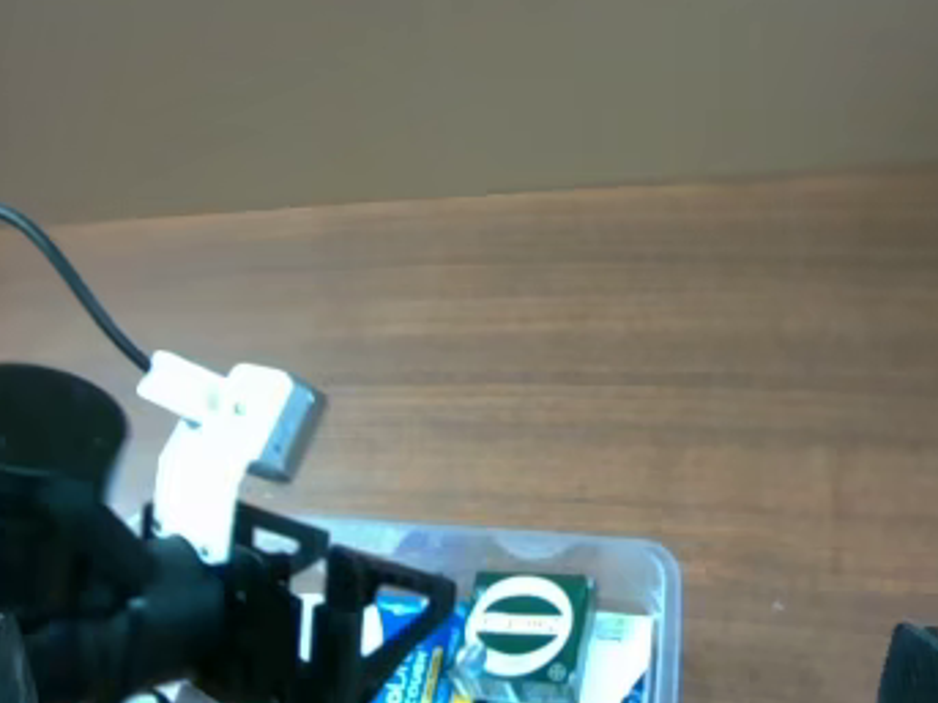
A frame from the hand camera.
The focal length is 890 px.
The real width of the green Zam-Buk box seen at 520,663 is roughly 6.0 cm.
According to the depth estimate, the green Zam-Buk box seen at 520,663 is 43.5 cm from the camera.
